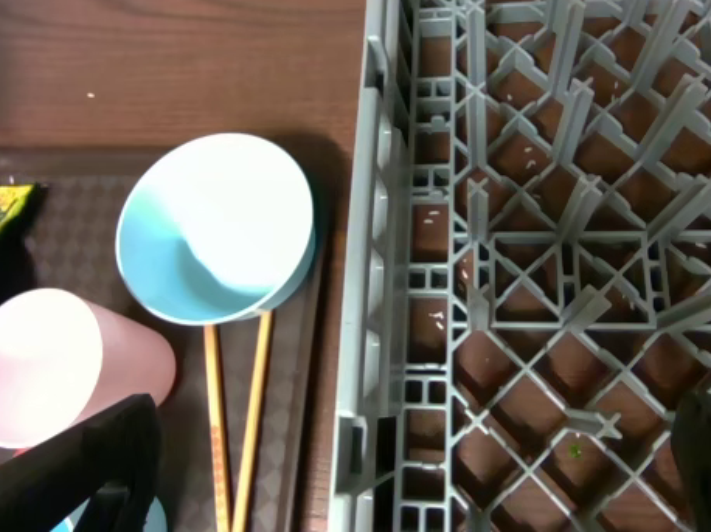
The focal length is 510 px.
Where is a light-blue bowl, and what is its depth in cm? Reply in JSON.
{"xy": [216, 227], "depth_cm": 33.8}
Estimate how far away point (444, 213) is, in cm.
32.6
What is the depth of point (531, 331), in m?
0.296
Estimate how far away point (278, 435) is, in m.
0.302
